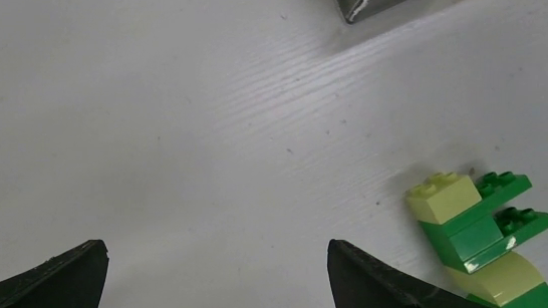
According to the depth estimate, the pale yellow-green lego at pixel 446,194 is 249 mm from the camera.
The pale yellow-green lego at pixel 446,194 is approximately 41 mm in width.
